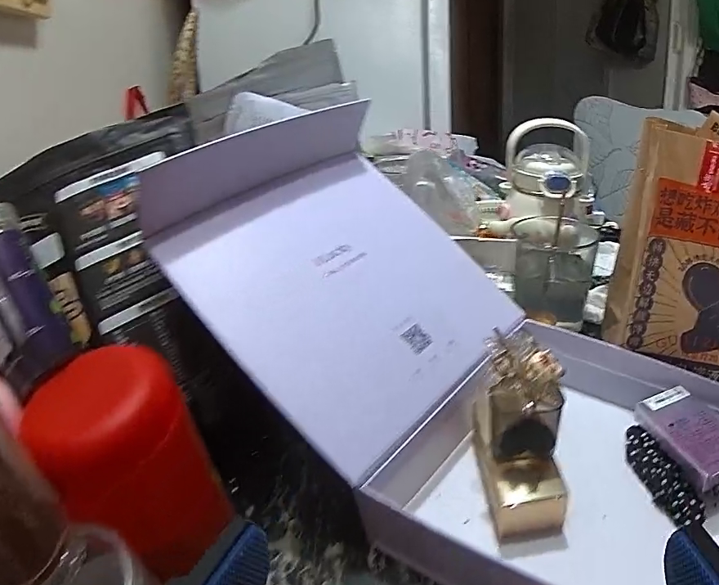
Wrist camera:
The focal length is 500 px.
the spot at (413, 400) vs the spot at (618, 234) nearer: The spot at (413, 400).
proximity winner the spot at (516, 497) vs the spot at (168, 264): The spot at (516, 497).
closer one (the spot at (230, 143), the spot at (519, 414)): The spot at (519, 414).
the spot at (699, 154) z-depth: 28 centimetres.
